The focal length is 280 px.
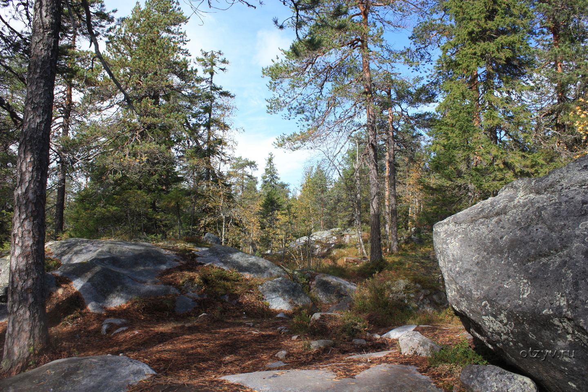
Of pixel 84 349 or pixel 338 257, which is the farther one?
pixel 338 257

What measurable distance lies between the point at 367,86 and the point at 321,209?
102 ft

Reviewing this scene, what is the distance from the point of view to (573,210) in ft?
8.52

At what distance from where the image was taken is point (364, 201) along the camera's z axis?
105 feet

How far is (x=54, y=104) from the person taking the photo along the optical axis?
33.4 ft

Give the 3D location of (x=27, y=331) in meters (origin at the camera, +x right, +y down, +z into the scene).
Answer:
(-3.87, 1.97, 4.12)

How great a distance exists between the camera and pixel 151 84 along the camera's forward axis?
41.4 feet

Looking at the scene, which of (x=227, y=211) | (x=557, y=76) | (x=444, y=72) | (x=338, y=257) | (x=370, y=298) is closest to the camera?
(x=370, y=298)

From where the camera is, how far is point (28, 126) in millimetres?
4426

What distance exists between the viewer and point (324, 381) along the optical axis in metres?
3.15

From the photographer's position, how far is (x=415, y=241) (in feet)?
80.8

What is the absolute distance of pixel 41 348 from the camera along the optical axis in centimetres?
422

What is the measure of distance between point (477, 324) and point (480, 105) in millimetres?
11145

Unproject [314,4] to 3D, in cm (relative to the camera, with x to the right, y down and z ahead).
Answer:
(38, -356, 527)

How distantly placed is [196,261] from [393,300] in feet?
20.8

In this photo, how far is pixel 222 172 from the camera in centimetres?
1903

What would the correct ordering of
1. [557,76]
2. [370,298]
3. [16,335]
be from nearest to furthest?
[16,335]
[370,298]
[557,76]

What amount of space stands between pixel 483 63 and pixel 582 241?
36.9ft

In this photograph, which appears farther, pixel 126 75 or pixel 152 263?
pixel 126 75

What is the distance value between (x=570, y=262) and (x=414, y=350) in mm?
2435

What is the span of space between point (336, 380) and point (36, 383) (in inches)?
129

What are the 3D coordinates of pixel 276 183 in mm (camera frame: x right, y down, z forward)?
(-3368, -2284, 53750)

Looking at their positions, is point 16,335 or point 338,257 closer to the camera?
point 16,335
